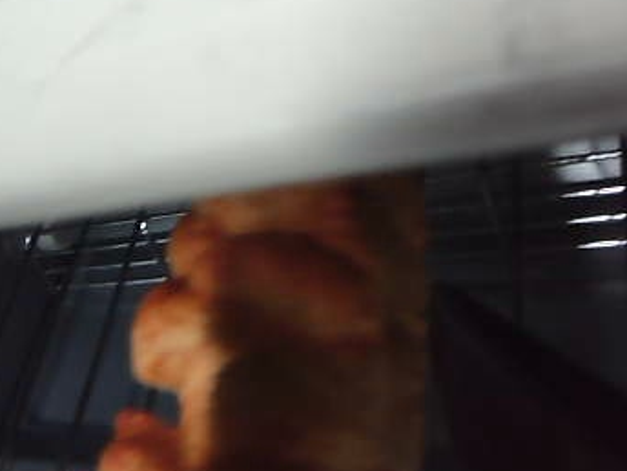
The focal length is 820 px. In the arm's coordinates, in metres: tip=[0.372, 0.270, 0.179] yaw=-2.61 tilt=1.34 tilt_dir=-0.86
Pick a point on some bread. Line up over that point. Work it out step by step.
Bread: pixel (274, 395)
Where the gripper would land: (212, 313)
Error right in the image ≈ 0.002 m
Error up in the image ≈ -0.008 m
Image right, in the arm's axes = (cos(yaw), sin(yaw)) = (cos(-2.61), sin(-2.61)) = (-0.862, -0.507)
Image up, in the arm's axes = (-sin(yaw), cos(yaw)) = (0.507, -0.862)
Move = error right · image right + error up · image up = 0.002 · (-0.862, -0.507) + (-0.008) · (0.507, -0.862) = (-0.006, 0.006) m
Goal = tip + move = (0.372, 0.270) + (-0.006, 0.006) = (0.366, 0.276) m
Length of the move = √((-0.006)² + 0.006²) = 0.008 m
Lined up before moving (within 0.02 m)? 0.008 < 0.02, so yes
